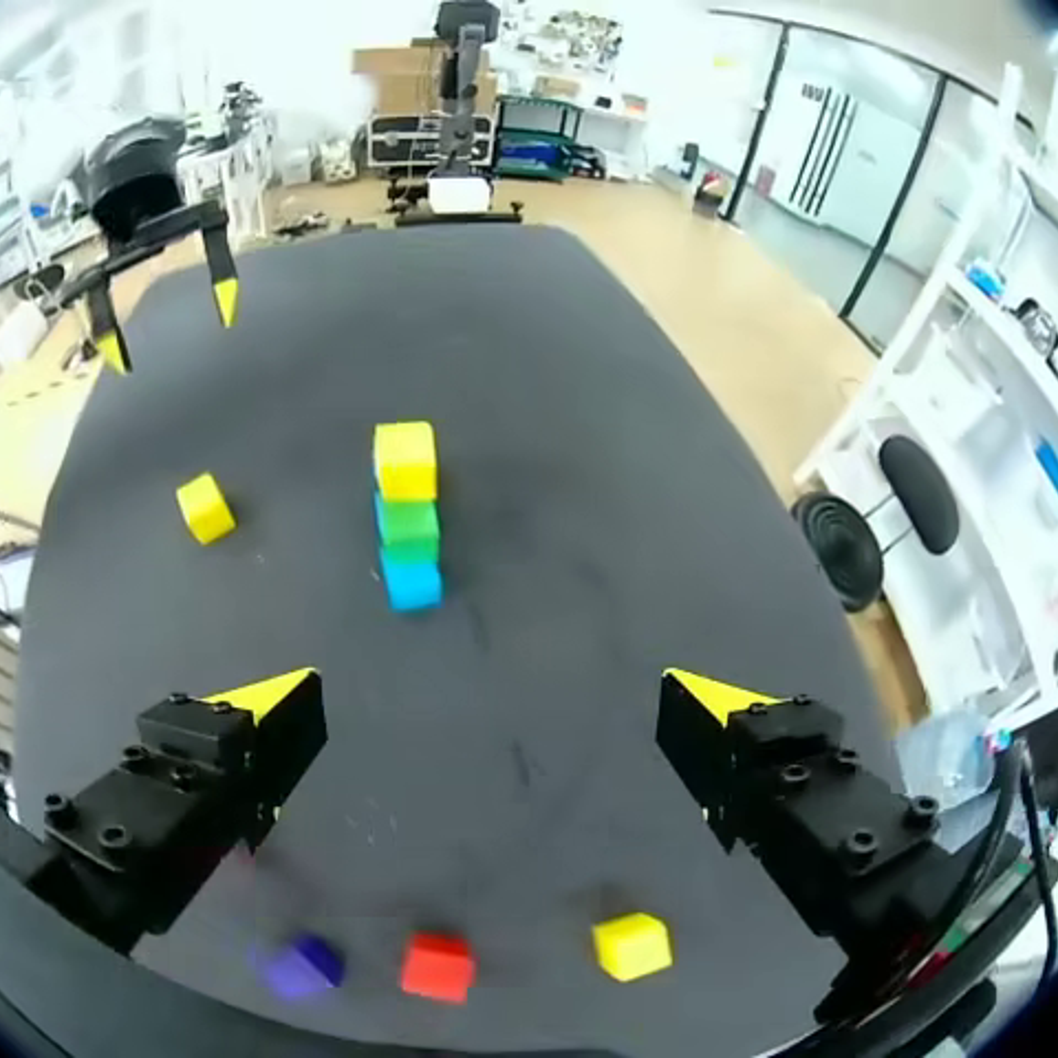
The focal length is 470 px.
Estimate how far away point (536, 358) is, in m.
0.441
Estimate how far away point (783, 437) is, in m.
1.665
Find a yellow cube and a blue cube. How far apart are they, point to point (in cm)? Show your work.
Yellow cube: pixel (201, 501), depth ≈ 27.3 cm
Blue cube: pixel (413, 583), depth ≈ 26.4 cm
Gap in the image plane ≈ 16.5 cm
Depth gap = 27.3 - 26.4 = 0.9 cm
Straight-line distance = √(gap in the image plane² + depth gap²) = √(16.5² + 0.9²) = 16.5 cm
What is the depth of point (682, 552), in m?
0.334
